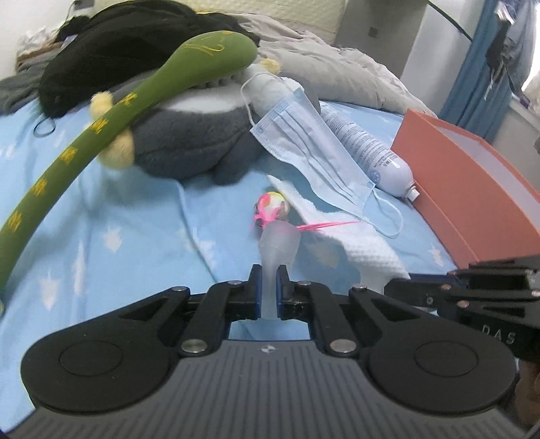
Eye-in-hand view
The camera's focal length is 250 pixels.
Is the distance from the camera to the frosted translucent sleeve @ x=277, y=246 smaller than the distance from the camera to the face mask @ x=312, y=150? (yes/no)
Yes.
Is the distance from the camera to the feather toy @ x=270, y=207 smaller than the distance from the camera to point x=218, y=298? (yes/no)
No.
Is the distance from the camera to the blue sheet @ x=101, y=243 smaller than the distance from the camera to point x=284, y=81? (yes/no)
Yes.
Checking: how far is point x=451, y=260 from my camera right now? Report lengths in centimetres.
The depth is 27.2 cm.
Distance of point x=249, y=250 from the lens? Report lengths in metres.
Its depth is about 0.221 m.
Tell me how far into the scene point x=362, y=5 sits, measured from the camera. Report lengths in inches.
Roughly 55.6 in from the viewpoint.
